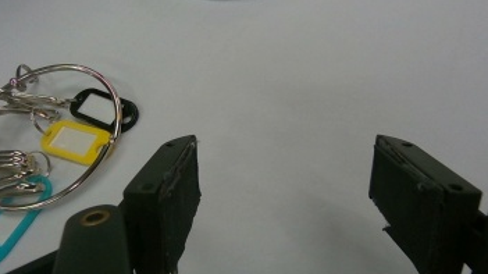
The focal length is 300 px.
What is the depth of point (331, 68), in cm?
17.7
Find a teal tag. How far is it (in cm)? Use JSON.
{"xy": [0, 237], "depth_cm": 14.8}
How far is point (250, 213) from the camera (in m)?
0.139
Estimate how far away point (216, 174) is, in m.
0.152
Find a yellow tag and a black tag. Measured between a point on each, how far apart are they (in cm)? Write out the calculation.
Yellow tag: pixel (75, 141), depth ≈ 17.3 cm
Black tag: pixel (104, 110), depth ≈ 18.1 cm
Difference across the image ≈ 2.2 cm
Depth difference = 18.1 - 17.3 = 0.8 cm
Distance = √(difference across the image² + depth difference²) = √(2.2² + 0.8²) = 2.3 cm
